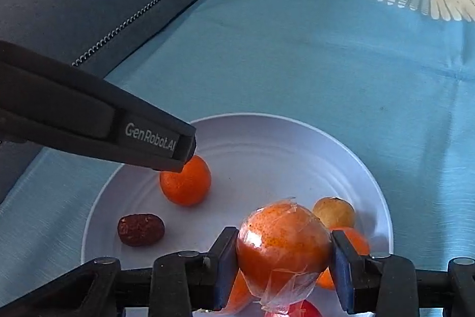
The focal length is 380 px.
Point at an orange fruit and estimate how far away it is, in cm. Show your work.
Location: (187, 187)
Edges: (164, 195), (210, 172)
Apparent size = √((210 - 164)² + (195 - 172)²) = 51 px
Real size ≈ 3.6 cm
Depth = focal length · real size / apparent size = 380 · 3.6 / 51 = 26.8 cm
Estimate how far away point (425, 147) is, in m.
0.29
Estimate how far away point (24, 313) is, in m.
0.06
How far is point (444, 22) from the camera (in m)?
0.40
